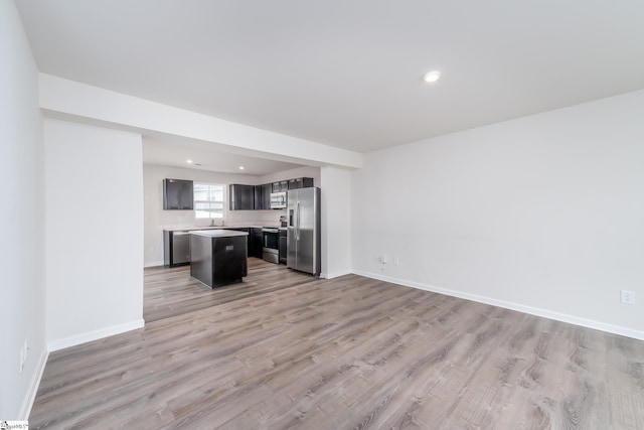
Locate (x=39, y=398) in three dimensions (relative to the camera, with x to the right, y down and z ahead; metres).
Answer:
(-2.02, 1.31, 1.79)

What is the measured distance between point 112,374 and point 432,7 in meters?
3.59

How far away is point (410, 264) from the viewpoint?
4547mm

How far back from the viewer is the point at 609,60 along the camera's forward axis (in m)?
2.12

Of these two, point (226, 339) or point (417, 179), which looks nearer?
point (226, 339)

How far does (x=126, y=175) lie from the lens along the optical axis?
2807mm

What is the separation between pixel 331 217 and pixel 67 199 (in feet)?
12.6

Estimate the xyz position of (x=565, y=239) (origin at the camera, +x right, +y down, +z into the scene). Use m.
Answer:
(2.99, 0.30, 3.08)

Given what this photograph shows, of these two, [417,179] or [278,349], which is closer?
[278,349]

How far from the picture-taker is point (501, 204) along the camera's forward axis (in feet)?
11.6

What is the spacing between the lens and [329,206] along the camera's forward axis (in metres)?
5.16

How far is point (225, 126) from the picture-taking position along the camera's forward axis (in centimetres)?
336

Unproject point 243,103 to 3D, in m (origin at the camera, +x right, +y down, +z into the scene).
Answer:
(-0.90, -1.27, 2.84)

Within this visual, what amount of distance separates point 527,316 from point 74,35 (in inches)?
208

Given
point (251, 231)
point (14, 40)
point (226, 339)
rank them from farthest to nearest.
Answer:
point (251, 231), point (226, 339), point (14, 40)

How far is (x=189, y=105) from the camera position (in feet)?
9.52

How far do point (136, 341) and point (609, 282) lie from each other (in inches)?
204

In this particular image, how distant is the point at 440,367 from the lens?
218 cm

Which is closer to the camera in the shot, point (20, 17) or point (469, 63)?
point (20, 17)

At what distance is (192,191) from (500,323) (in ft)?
23.4

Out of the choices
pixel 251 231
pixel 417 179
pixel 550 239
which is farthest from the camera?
pixel 251 231

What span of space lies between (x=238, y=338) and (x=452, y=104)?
3.53 m

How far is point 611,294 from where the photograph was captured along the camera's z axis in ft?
9.18
